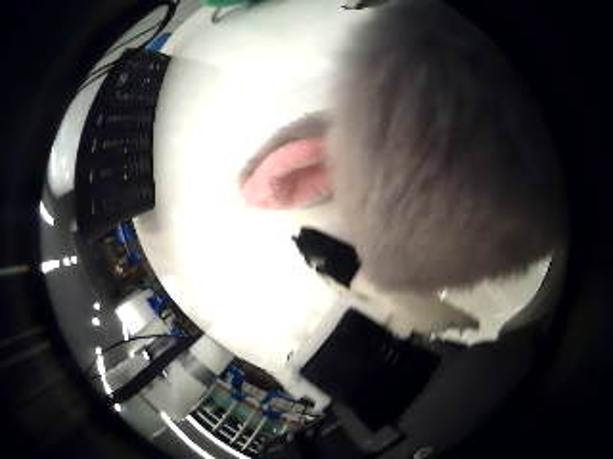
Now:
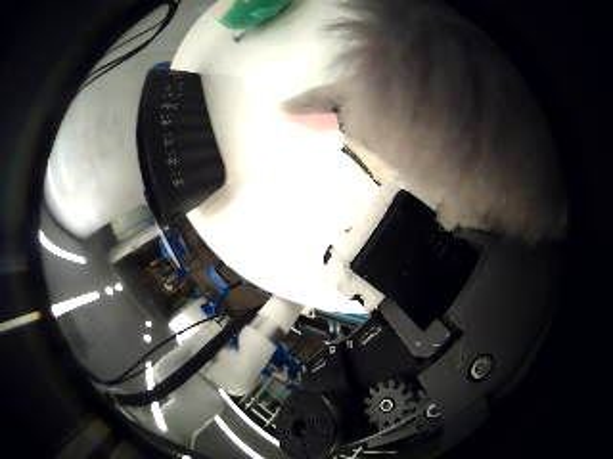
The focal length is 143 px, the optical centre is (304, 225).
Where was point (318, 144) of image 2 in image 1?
[245, 218]
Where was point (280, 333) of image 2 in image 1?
[211, 375]
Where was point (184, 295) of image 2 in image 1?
[133, 283]
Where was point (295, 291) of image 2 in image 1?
[225, 343]
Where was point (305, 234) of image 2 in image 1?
[229, 309]
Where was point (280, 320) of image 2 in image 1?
[210, 363]
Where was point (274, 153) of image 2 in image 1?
[195, 203]
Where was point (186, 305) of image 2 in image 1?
[134, 294]
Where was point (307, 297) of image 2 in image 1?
[237, 352]
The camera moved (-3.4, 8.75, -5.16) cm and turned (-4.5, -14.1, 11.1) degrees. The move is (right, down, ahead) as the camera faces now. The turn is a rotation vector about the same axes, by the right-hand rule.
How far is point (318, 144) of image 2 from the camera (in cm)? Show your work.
Same point in image 1: (245, 218)
Lens distortion: too large to triangulate
Depth by eye ~ 15.2 cm
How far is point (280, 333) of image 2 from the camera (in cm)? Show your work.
Same point in image 1: (211, 375)
Lens distortion: too large to triangulate
Depth by eye ~ 29.0 cm
